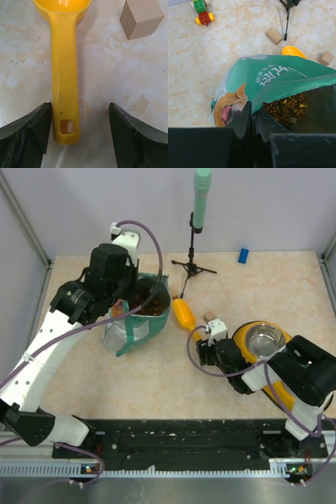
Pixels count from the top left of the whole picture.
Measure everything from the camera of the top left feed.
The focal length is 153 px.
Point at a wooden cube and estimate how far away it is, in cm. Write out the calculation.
Location: (141, 18)
Edges: (120, 22), (161, 11)
Span in pixels = sqrt((161 - 120)**2 + (22 - 11)**2) = 42 px
True span ~ 4.3 cm
Depth = focal length * true span / span in pixels = 153 * 4.3 / 42 = 15.7 cm
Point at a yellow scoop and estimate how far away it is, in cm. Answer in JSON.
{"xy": [65, 70], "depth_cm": 13.3}
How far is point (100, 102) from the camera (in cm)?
15.5
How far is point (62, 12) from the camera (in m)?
0.172
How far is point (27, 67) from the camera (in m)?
0.165
